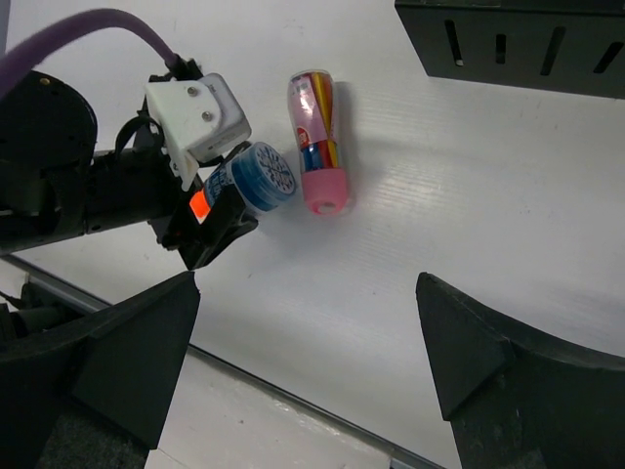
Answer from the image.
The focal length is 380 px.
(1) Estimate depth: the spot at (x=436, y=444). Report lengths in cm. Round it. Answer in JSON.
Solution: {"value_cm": 35}
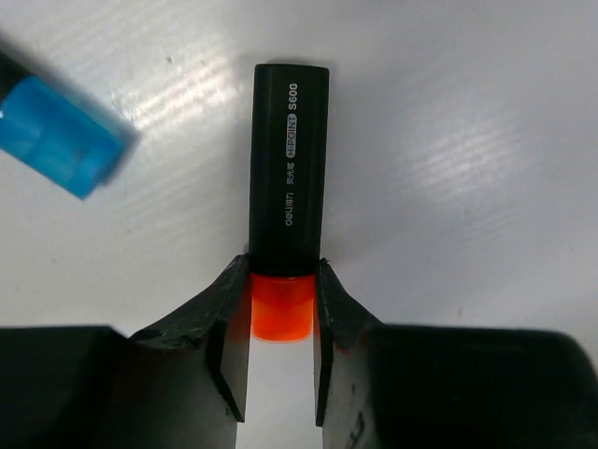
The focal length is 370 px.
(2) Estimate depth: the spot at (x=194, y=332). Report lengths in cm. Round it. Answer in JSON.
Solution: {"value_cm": 8}
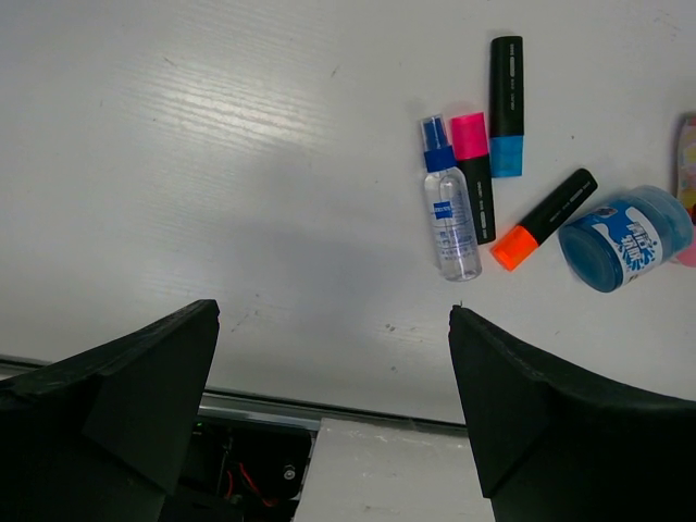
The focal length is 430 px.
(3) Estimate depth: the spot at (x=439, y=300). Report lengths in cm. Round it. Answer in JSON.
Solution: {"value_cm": 38}
